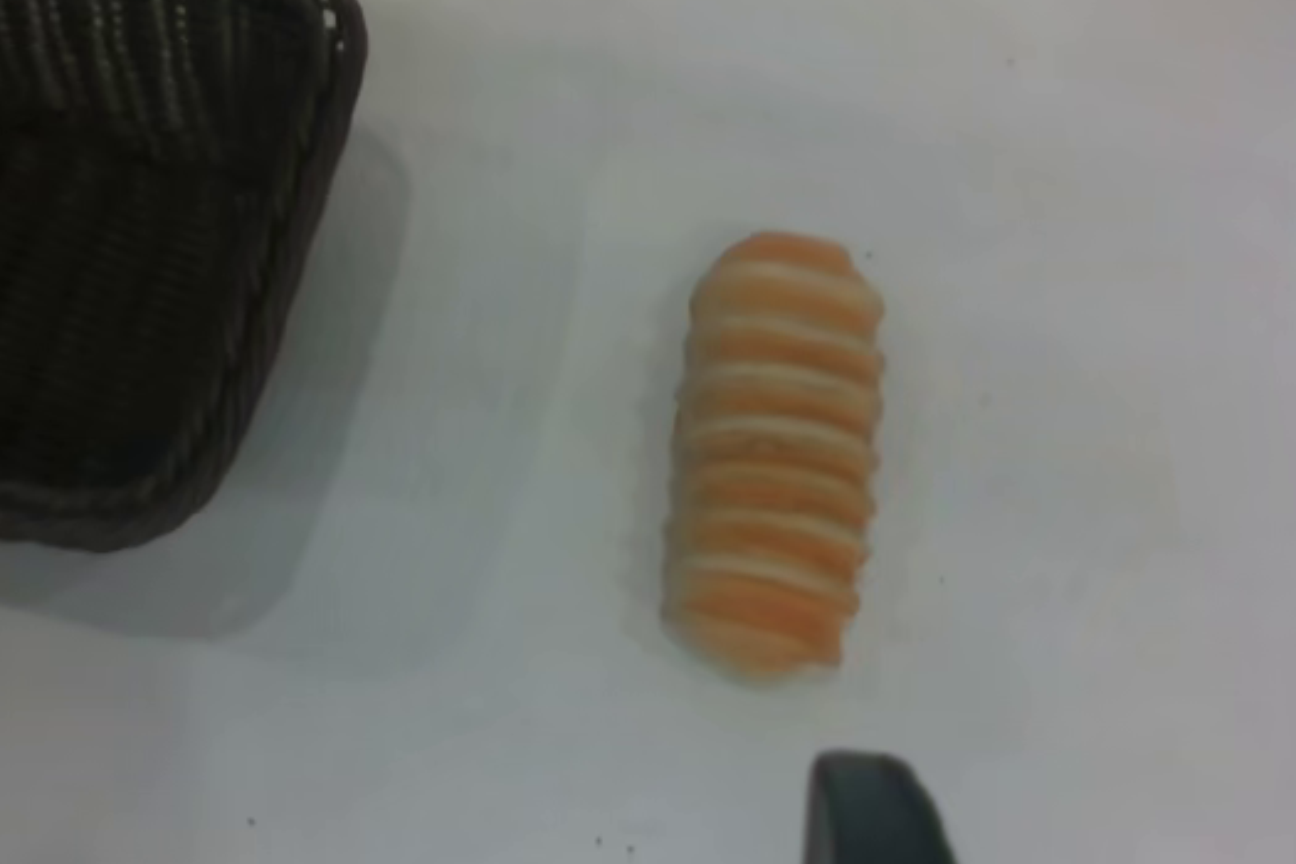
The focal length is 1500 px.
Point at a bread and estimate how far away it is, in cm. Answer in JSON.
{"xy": [778, 401], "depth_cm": 46.9}
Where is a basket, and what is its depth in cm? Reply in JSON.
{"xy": [43, 129], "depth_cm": 55.0}
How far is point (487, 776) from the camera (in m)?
0.469
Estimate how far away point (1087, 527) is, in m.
0.493
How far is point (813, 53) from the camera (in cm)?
56.7
